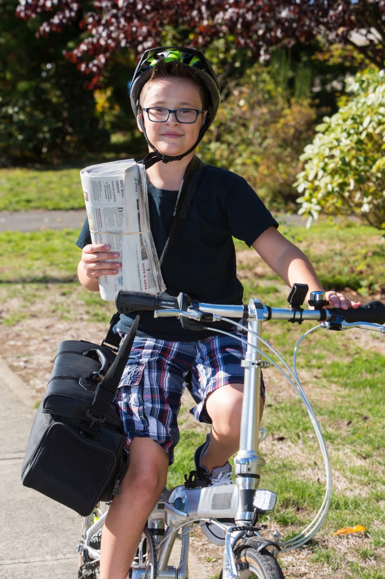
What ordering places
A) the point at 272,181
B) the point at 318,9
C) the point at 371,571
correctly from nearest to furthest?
the point at 371,571 < the point at 318,9 < the point at 272,181

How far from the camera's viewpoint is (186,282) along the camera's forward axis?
8.29 feet

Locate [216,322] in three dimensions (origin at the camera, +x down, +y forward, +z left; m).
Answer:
(0.12, 2.52, -0.09)

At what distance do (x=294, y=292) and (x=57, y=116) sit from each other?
18843 millimetres

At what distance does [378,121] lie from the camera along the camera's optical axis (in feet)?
19.8

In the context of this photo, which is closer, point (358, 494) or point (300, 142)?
point (358, 494)

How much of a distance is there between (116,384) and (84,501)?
0.37 metres

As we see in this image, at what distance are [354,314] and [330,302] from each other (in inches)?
3.5

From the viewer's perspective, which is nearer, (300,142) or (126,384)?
(126,384)

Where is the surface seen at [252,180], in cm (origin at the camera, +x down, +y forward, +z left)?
(-191, 1200, -105)

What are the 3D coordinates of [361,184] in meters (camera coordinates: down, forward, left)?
(-0.97, 6.28, -1.55)

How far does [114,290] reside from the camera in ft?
7.66

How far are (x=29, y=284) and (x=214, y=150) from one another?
6.17m

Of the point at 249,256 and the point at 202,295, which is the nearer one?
the point at 202,295

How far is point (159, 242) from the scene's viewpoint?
2512mm

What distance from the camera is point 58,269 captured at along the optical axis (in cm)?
811

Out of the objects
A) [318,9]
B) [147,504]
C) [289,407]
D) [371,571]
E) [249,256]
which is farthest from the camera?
[249,256]

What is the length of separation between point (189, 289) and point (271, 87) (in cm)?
1141

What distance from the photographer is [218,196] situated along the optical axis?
8.21 feet

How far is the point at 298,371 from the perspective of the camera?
16.8ft

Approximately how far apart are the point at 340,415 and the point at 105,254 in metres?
2.53

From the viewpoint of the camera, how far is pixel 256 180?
1178 cm

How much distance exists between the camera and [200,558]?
2.97 m
